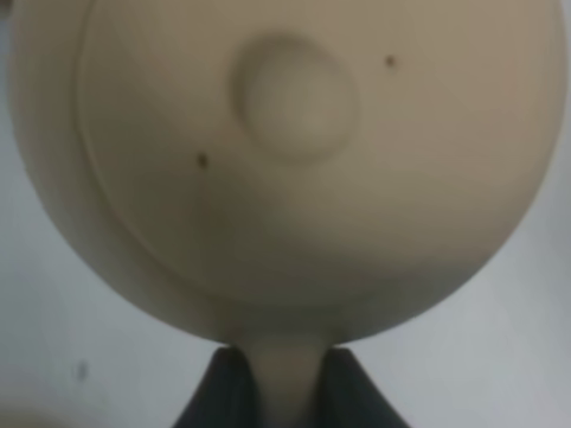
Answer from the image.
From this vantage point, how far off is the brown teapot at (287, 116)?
9.1 centimetres
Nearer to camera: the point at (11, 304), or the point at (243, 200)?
the point at (243, 200)
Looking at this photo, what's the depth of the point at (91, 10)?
9.4 centimetres
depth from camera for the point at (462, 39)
9.6 centimetres
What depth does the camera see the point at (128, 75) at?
9.4 centimetres
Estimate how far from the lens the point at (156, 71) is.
9.3 centimetres
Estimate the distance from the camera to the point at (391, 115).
9.5 centimetres
